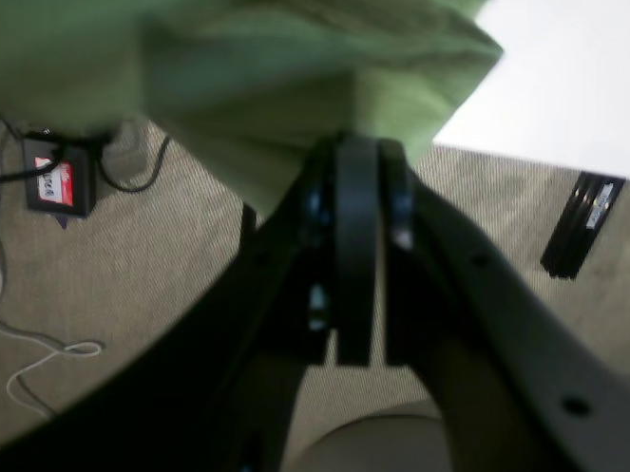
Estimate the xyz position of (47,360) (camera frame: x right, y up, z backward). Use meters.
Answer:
(-0.546, -0.254, -1.140)

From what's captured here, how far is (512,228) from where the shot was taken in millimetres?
1063

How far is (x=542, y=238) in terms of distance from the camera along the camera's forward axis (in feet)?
3.55

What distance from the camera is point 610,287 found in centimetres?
115.6

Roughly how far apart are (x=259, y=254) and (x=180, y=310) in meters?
1.05

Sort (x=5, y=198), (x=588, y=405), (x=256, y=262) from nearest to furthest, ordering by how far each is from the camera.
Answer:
(x=588, y=405) < (x=256, y=262) < (x=5, y=198)

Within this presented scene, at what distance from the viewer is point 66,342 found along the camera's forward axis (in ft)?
3.67

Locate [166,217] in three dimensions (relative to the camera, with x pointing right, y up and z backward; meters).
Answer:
(-0.265, 0.036, -0.977)

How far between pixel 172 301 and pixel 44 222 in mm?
271

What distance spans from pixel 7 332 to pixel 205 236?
454 mm

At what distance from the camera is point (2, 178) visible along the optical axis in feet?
3.02

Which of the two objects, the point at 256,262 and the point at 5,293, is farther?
the point at 5,293

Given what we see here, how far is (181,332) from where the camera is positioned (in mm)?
71

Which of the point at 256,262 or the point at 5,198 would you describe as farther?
the point at 5,198

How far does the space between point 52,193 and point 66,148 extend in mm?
77

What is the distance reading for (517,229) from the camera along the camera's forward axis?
1064mm

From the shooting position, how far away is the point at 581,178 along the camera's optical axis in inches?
39.89

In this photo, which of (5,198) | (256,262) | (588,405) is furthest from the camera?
(5,198)

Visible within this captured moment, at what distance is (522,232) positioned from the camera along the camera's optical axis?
1.07 metres

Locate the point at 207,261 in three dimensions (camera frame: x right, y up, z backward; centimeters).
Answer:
(-20.4, -4.8, -103.7)

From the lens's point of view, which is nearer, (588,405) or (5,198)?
(588,405)

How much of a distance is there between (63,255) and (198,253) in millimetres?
239
